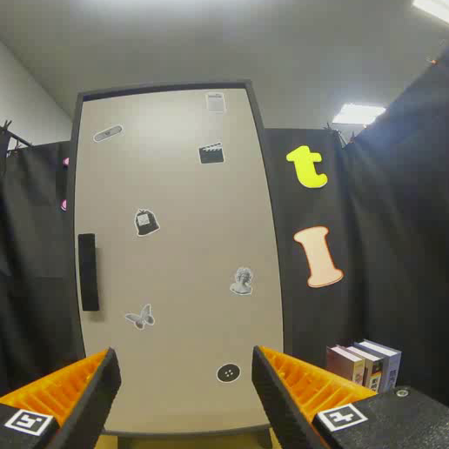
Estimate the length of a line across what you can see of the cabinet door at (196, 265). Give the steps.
Actual size ≈ 32.8 cm
Opposite edges: (79, 274), (278, 260)
Apparent size = sqrt((278 - 79)^2 + (274 - 260)^2) = 199 px
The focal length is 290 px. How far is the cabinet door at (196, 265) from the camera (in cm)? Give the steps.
Depth = focal length * actual size / apparent size = 290 * 32.8 / 199 = 47.8 cm
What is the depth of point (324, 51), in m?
1.670
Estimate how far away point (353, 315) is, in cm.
101.6
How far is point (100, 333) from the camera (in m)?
0.432
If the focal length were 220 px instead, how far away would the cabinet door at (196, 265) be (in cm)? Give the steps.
Depth = focal length * actual size / apparent size = 220 * 32.8 / 199 = 36.3 cm
